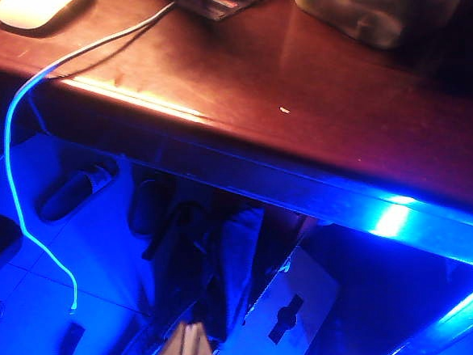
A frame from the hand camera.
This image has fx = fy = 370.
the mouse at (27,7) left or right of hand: left
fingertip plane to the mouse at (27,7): 13 inches
